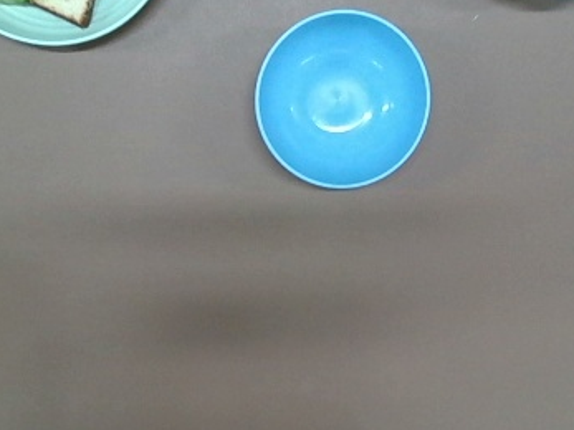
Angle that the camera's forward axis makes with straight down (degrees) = 11
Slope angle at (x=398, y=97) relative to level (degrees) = 50
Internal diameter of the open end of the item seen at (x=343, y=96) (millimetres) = 120
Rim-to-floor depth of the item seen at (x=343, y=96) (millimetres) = 39
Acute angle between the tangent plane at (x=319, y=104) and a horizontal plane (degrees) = 4
